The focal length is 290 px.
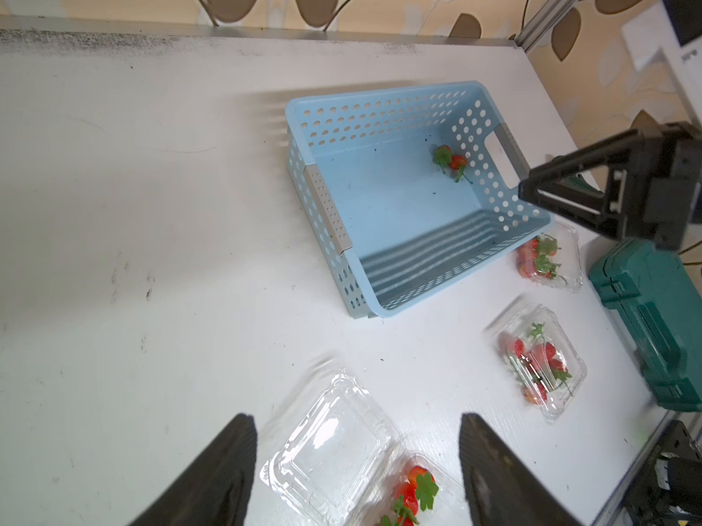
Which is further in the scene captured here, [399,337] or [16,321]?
[399,337]

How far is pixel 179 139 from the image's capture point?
1.035 feet

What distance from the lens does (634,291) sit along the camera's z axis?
17.33 inches

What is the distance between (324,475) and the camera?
0.27m

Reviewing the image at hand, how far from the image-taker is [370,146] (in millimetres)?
402

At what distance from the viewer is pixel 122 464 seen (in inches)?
8.98

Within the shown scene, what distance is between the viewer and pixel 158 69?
33.1 cm

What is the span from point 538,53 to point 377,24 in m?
0.45

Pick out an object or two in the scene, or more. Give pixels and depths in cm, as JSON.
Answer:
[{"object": "bench", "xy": [120, 227], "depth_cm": 27.3}, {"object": "basket", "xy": [385, 114], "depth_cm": 36.1}]

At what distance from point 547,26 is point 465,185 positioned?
1.637 ft

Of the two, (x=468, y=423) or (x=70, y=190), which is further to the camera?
(x=70, y=190)

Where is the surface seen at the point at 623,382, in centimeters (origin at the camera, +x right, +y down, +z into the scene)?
(42.6, 17.5, 44.6)

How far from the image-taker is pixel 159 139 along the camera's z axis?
0.31 metres

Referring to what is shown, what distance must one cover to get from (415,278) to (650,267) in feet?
1.38

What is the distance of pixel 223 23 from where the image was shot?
391 millimetres

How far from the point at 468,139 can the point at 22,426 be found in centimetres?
53.9

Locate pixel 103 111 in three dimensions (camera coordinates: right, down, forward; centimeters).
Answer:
(-24.5, -14.0, 29.8)

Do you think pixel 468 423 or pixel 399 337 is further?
pixel 399 337
